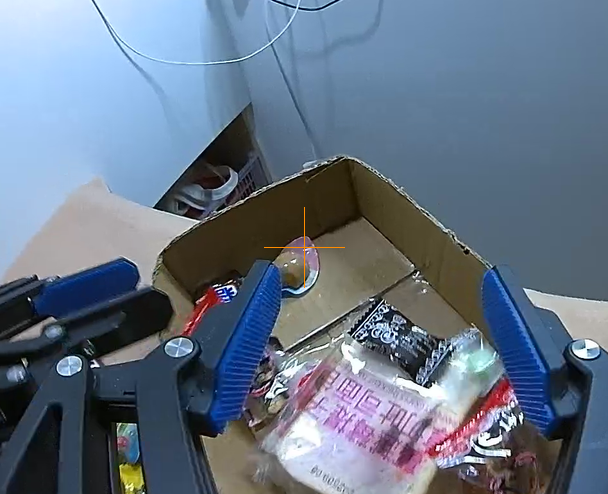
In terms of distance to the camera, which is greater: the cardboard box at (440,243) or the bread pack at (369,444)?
the cardboard box
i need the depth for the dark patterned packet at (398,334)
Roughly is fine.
around 8 inches
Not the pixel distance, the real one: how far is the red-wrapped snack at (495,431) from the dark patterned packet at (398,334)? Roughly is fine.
around 3 inches
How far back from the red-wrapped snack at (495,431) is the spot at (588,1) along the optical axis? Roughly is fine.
around 7 inches
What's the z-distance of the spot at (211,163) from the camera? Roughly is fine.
around 34 inches
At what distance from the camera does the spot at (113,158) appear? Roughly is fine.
around 21 inches
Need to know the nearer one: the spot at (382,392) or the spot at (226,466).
the spot at (382,392)
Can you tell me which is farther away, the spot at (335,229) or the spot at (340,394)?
the spot at (335,229)
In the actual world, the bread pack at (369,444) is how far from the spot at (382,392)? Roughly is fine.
around 1 inch
